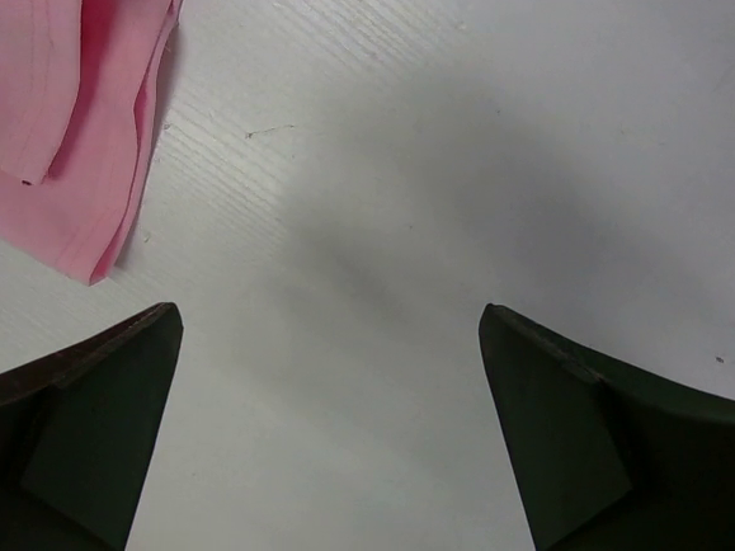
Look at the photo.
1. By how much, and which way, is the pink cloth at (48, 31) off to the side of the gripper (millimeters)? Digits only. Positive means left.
+109
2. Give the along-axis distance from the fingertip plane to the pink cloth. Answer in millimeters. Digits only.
106
